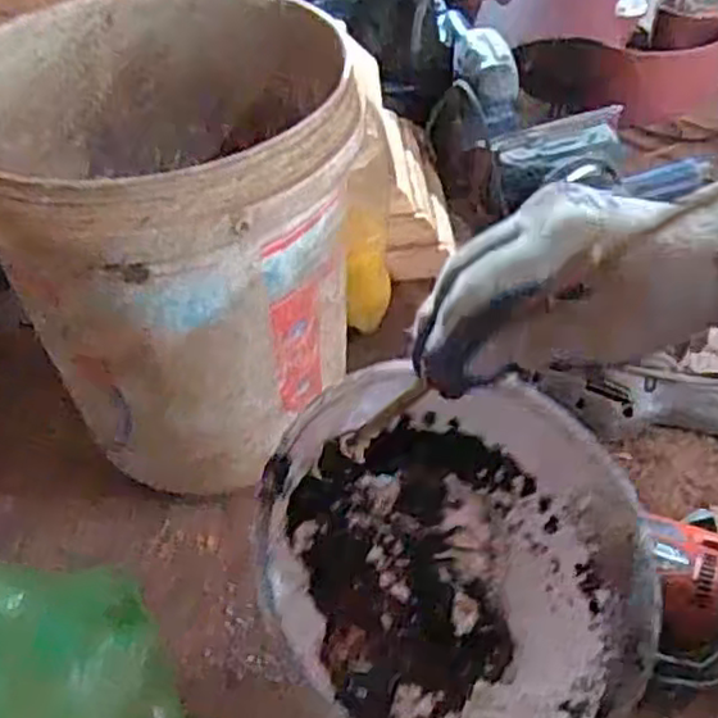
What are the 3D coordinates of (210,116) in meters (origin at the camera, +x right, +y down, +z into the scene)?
(-0.132, -0.213, 0.769)

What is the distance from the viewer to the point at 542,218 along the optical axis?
1.108 feet

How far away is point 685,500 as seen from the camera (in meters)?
0.73

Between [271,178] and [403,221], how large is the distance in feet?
1.34

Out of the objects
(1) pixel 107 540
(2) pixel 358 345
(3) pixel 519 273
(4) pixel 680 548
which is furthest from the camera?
(2) pixel 358 345

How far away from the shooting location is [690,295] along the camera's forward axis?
348 millimetres

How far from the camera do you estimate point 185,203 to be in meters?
0.53

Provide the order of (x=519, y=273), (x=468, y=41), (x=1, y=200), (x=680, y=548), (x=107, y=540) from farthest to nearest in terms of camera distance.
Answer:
(x=468, y=41), (x=107, y=540), (x=680, y=548), (x=1, y=200), (x=519, y=273)

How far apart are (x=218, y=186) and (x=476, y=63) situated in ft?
1.88

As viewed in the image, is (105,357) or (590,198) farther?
(105,357)

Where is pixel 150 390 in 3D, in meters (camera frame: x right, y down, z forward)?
(-0.164, 0.026, 0.654)

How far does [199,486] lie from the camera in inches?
29.45

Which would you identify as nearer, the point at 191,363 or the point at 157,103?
the point at 191,363

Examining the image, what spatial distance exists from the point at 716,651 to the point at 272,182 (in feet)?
1.50

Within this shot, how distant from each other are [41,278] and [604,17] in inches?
36.19

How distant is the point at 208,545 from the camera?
71.7 cm

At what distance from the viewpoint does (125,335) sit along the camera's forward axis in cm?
60.7

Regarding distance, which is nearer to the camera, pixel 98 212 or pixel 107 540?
pixel 98 212

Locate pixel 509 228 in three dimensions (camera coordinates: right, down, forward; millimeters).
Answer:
(61, -52, 345)

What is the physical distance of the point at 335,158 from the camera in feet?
1.94

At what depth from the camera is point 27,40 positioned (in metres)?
0.71

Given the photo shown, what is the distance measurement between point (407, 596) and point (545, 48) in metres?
0.89

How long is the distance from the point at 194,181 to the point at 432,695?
1.092ft
